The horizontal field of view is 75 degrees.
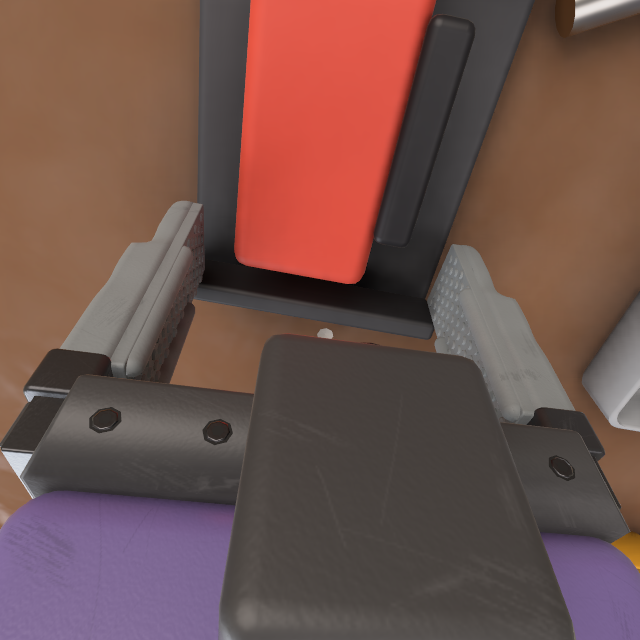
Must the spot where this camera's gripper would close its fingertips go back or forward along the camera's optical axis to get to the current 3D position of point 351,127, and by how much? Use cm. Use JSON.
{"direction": "back", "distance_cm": 4.4}

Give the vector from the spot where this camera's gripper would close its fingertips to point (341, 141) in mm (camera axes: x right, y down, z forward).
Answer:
(4, -25, -42)

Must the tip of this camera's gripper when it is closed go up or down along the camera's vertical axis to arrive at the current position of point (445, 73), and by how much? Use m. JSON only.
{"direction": "up", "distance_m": 0.038}

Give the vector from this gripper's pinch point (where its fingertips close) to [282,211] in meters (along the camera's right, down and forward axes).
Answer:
(-0.013, -0.009, -0.030)

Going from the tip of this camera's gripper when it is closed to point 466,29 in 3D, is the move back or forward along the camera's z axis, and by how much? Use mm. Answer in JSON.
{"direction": "back", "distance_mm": 58}

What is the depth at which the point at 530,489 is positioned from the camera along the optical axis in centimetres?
7.0

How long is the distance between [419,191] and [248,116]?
0.052 m

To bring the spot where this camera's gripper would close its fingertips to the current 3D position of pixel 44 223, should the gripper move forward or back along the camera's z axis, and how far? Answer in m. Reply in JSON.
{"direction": "forward", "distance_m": 0.022}

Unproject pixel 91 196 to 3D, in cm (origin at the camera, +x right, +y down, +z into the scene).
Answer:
(-9.4, -5.1, 17.1)

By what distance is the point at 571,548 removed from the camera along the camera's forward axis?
63 mm

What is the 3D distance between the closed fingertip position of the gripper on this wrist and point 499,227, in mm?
74

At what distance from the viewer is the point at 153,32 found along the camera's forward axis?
139mm

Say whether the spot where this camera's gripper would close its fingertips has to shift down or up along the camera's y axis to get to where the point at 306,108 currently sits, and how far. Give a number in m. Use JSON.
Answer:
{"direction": "up", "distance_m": 0.033}

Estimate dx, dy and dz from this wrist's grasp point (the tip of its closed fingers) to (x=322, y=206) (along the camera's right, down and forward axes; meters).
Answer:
(-0.001, -0.010, -0.031)

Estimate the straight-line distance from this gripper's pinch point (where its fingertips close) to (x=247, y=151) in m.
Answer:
0.051

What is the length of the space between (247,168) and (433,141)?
0.173ft

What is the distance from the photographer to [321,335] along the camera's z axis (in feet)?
0.198

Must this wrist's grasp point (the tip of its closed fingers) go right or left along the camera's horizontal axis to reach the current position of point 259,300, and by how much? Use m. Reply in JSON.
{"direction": "left", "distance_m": 0.025}

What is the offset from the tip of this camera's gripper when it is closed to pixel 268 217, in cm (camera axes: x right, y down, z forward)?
(-1.8, -0.8, -2.9)

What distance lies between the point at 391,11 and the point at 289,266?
0.239 feet
